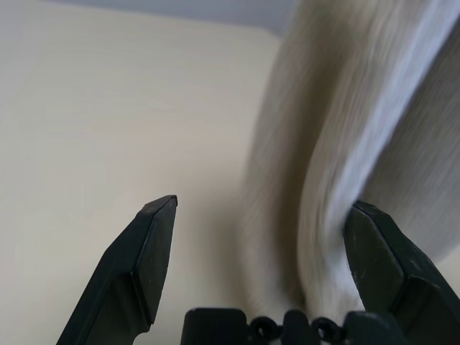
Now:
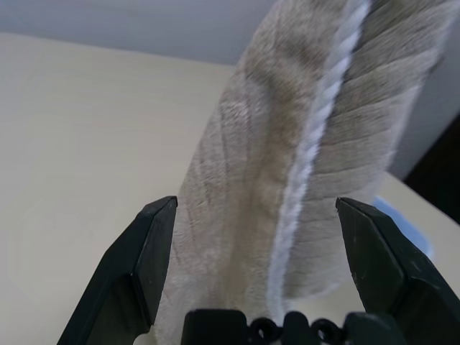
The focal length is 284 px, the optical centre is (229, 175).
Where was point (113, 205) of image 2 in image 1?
[125, 182]
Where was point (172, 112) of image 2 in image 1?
[180, 78]
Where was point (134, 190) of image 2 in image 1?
[146, 164]
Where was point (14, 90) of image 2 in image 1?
[10, 62]
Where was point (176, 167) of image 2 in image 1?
[189, 137]
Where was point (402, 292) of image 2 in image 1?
on the gripper
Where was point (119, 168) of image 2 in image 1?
[129, 141]
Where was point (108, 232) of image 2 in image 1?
[121, 211]
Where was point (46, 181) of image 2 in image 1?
[52, 159]
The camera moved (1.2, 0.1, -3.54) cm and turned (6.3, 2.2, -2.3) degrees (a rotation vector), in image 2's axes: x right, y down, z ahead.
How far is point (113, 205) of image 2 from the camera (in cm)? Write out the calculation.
In image 1: (125, 182)
Lens distortion: small
Corrected for the turn = (125, 182) rotated by (-6.3, -2.2, 2.3) degrees = (111, 209)
Shift in y = 209 − 205 = 4 px, too small to triangulate
Depth ≈ 38.2 cm
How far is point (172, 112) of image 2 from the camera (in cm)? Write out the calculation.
In image 1: (180, 78)
Lens distortion: small
Corrected for the turn = (180, 78) rotated by (-6.3, -2.2, 2.3) degrees = (174, 109)
Shift in y = 109 − 112 = -3 px, too small to triangulate
Depth ≈ 63.2 cm
